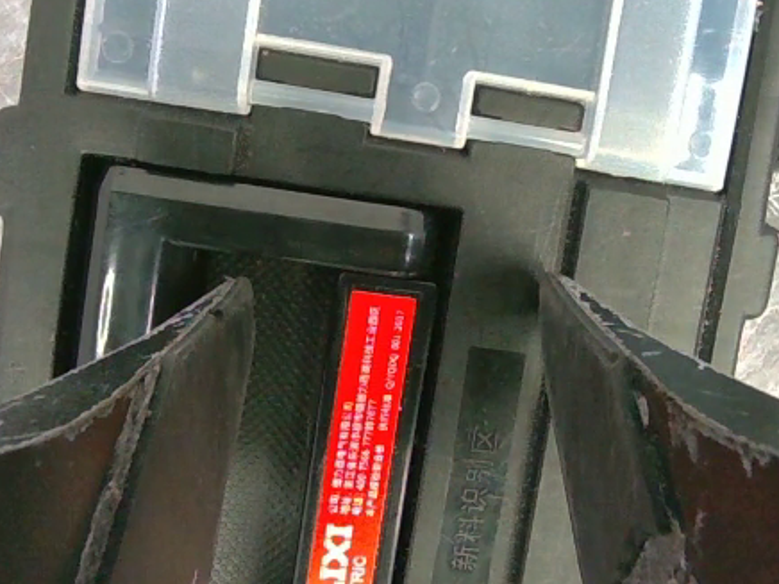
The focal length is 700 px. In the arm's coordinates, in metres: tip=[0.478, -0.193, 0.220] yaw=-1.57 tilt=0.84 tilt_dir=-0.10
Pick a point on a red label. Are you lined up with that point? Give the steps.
Red label: at (381, 320)
Spot straight below the gripper: (396, 299)
Error right in the image ≈ -0.003 m
Error up in the image ≈ -0.004 m
Image right, in the arm's axes = (cos(yaw), sin(yaw)) = (cos(-1.57), sin(-1.57)) = (0.001, -1.000)
Image up, in the arm's axes = (-sin(yaw), cos(yaw)) = (1.000, 0.001)
Move = error right · image right + error up · image up = -0.003 · (0.001, -1.000) + (-0.004) · (1.000, 0.001) = (-0.004, 0.003) m
New position = tip + move = (0.478, -0.193) + (-0.004, 0.003) = (0.474, -0.190) m
Distance to move = √((-0.004)² + 0.003²) = 0.005 m
Lined up (within 0.02 m)? 0.005 < 0.02, so yes
